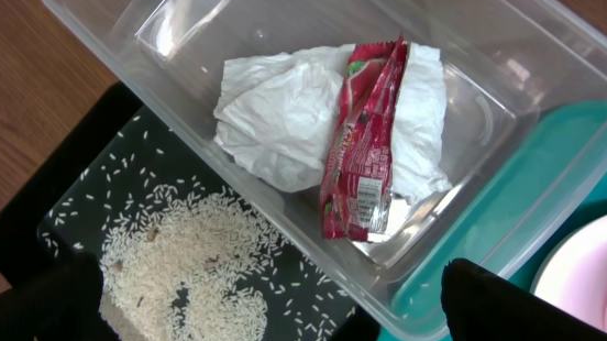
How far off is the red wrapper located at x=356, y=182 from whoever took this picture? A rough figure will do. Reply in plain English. The z-distance from the camera to the red wrapper located at x=356, y=182 is 24 cm.
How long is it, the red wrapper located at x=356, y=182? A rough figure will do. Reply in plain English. Tip to tip, the red wrapper located at x=356, y=182 measures about 13 cm.
